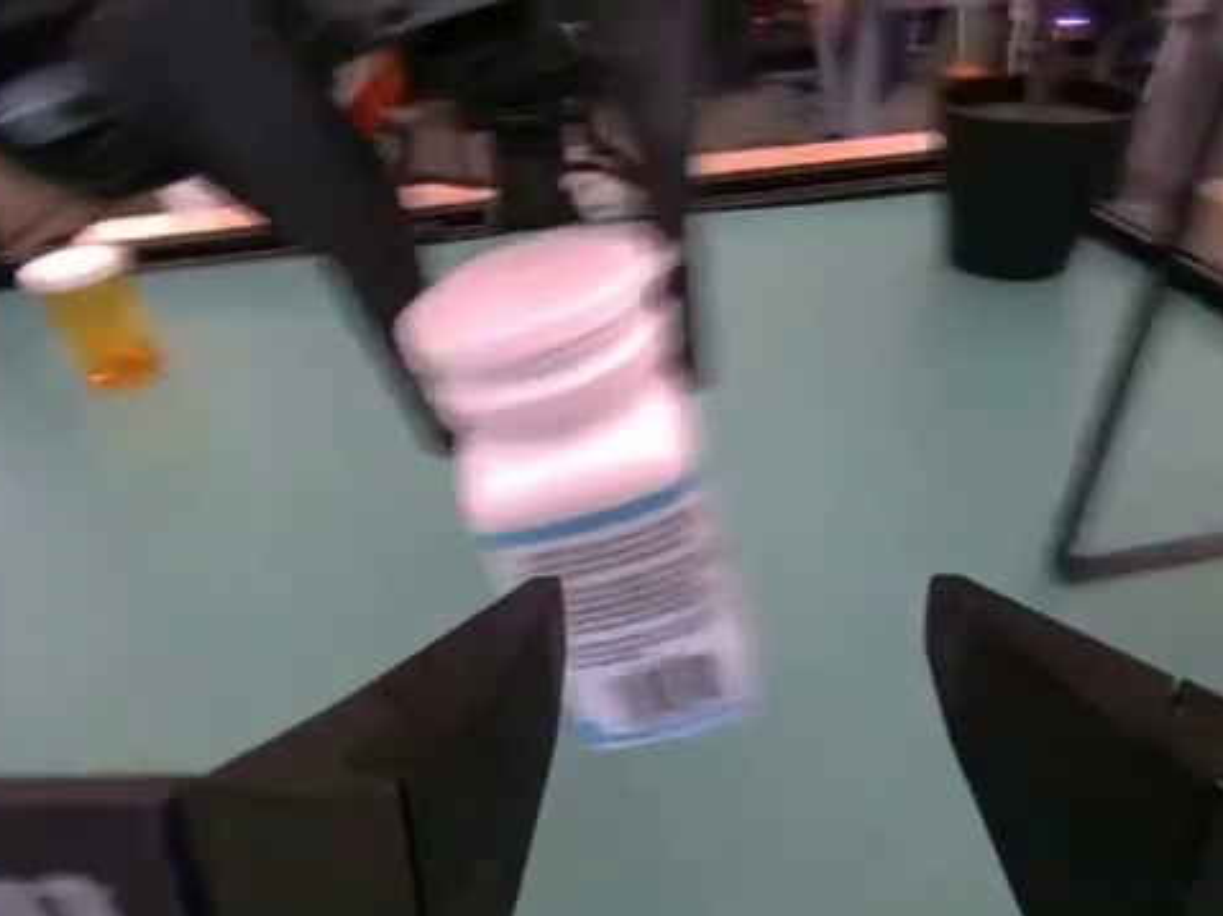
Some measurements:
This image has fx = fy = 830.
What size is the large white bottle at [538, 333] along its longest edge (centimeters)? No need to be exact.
9 cm

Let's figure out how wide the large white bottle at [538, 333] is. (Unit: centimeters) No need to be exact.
4 cm

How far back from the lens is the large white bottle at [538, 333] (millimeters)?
112 mm

